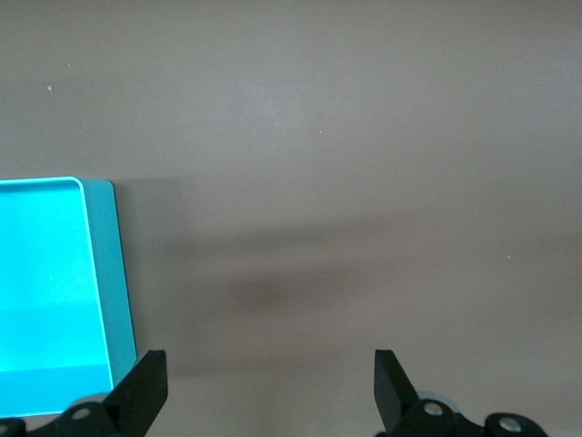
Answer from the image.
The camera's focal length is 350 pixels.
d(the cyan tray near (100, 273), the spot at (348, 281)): 36.4 centimeters
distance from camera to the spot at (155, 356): 14.0 centimeters
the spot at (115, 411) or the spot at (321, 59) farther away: the spot at (321, 59)
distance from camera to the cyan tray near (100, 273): 46.4 centimeters
